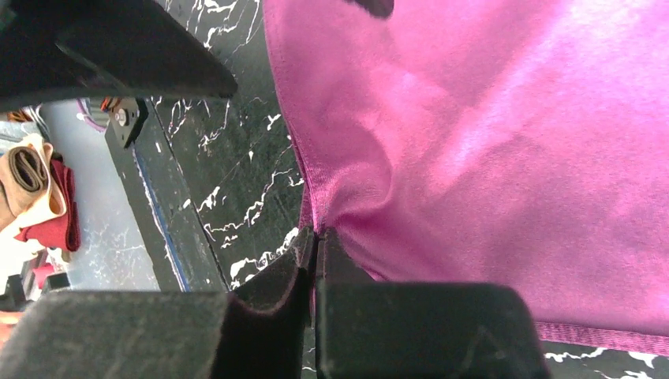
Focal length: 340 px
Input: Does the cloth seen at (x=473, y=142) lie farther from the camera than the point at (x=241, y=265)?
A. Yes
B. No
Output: B.
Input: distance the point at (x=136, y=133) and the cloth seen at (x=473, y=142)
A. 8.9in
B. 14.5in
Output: B.
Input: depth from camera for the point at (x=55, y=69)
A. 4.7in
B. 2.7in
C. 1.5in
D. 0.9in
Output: A.
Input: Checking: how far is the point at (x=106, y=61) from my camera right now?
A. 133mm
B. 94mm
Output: A.
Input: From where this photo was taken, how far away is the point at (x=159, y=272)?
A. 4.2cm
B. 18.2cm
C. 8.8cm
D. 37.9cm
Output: D.
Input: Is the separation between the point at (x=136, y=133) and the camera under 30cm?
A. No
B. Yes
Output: A.
